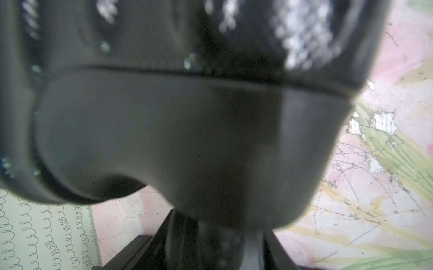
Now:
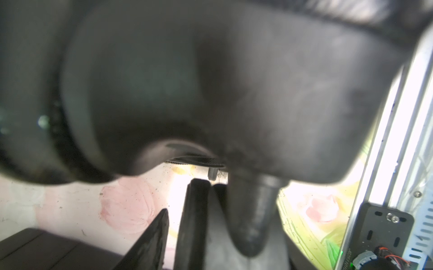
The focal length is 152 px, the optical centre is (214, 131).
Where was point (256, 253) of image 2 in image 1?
moved
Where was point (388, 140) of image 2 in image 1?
out of view
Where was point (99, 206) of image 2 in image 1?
hidden
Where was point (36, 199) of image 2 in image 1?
[138, 210]
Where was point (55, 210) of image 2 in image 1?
[153, 216]
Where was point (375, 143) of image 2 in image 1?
out of view
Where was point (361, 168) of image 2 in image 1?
out of view
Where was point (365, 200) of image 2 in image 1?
out of view
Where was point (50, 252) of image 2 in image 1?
hidden
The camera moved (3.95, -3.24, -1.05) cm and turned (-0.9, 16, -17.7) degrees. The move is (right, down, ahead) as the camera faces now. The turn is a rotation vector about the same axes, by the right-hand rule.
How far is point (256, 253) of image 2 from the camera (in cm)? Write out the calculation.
Match in image 1: it moved, so can't triangulate
Depth ≈ 4.7 cm
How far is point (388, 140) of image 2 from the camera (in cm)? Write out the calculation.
Match in image 1: out of view, so can't triangulate
Depth ≈ 23.4 cm
